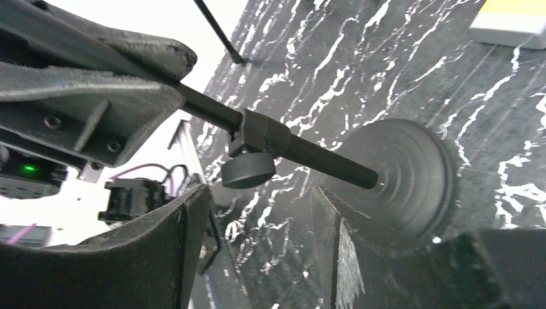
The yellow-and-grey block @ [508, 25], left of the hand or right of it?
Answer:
Right
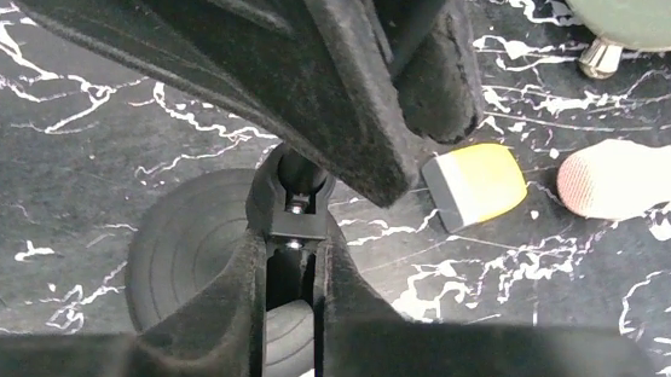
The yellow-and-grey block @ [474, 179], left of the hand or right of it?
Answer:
Right
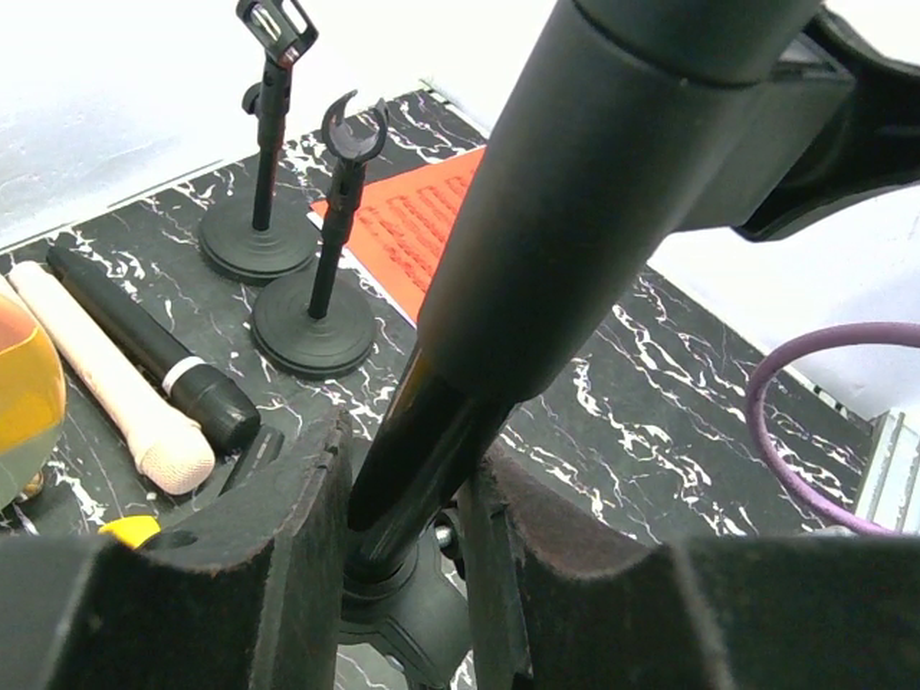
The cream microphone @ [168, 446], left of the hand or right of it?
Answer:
Left
